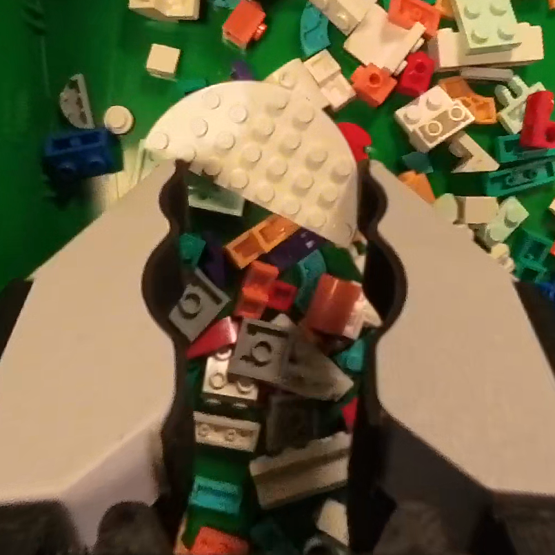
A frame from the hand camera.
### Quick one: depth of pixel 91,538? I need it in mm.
69 millimetres.

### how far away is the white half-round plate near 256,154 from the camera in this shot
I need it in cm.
13.7 centimetres.

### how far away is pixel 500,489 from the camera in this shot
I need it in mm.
66 millimetres.

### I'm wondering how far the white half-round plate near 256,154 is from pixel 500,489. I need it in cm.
9.5 centimetres.

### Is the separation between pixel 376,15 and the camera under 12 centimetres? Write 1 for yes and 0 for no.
0

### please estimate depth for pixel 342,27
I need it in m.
0.151 metres.

